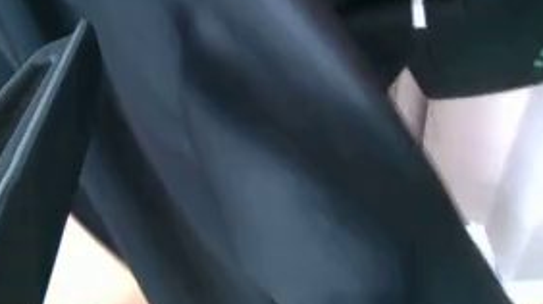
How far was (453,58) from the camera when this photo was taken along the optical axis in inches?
23.92

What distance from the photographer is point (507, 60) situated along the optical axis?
2.048 ft

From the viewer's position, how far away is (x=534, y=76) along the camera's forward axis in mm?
662

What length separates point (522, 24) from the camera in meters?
0.57

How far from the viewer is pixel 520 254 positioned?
1.08m

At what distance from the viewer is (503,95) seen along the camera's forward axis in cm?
83.7

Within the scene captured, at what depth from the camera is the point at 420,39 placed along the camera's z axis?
0.57 m

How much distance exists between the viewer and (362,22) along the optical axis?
1.804 ft

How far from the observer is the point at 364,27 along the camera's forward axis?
0.55 metres
